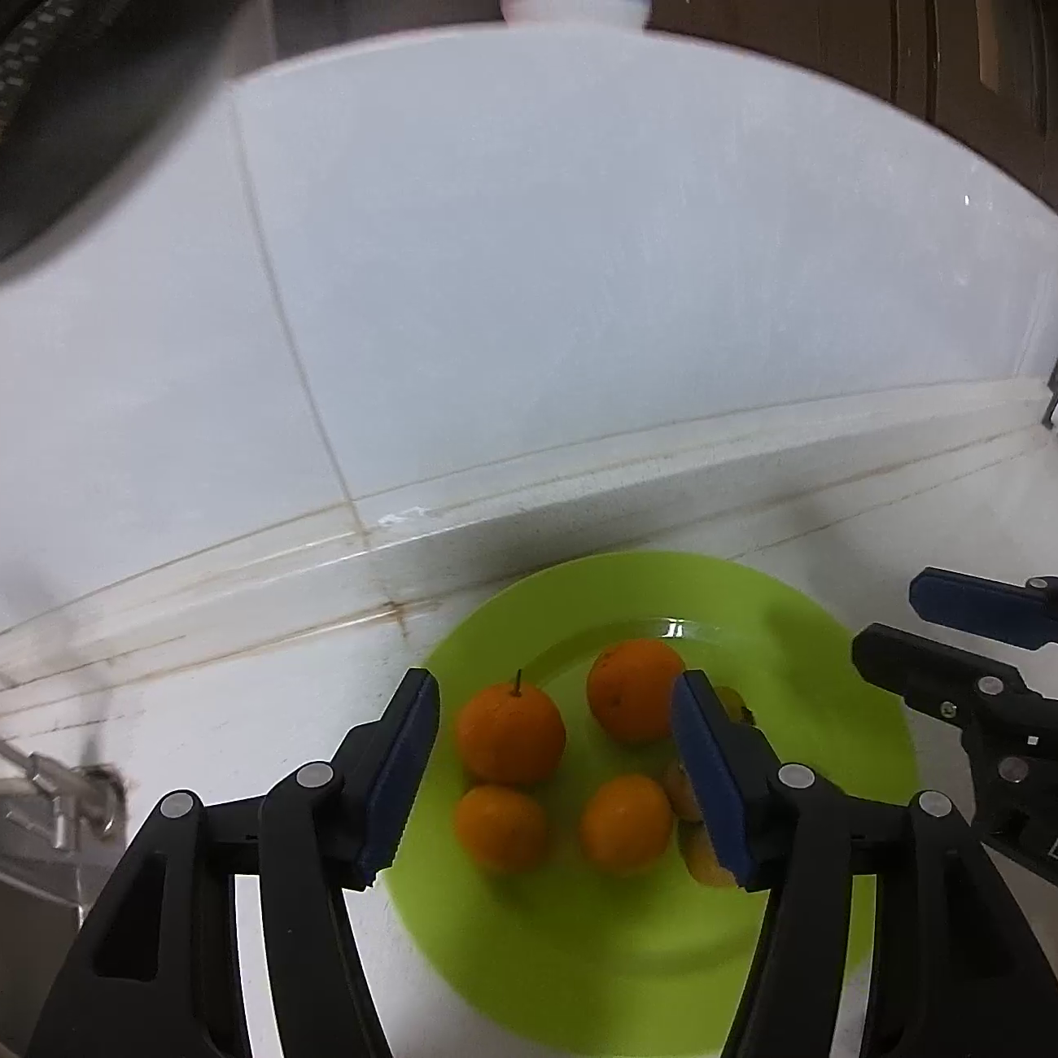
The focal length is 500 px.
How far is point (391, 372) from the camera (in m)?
0.173
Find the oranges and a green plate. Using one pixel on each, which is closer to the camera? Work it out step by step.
Oranges: pixel (510, 731), depth ≈ 16.3 cm
Green plate: pixel (830, 644), depth ≈ 19.8 cm
Comparison: 16.3 < 19.8
Closer: oranges
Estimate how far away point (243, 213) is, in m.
0.109
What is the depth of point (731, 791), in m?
0.075
